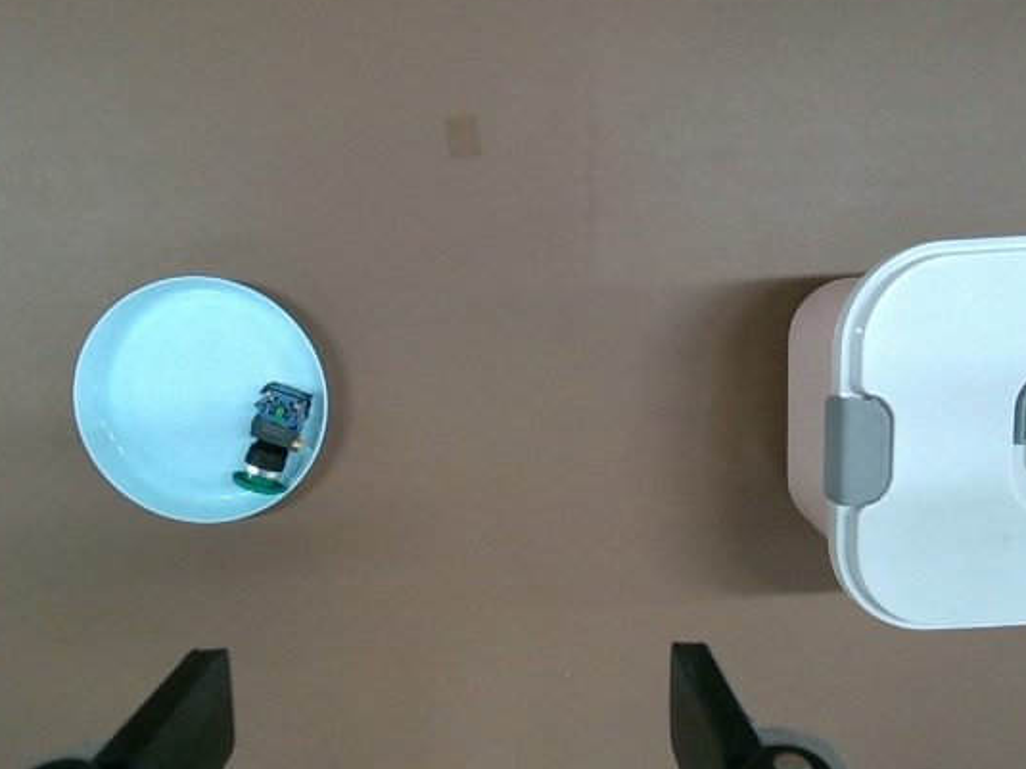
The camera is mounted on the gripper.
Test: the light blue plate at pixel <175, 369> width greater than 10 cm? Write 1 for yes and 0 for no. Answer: 1
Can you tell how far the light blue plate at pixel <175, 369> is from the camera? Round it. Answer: about 22 in
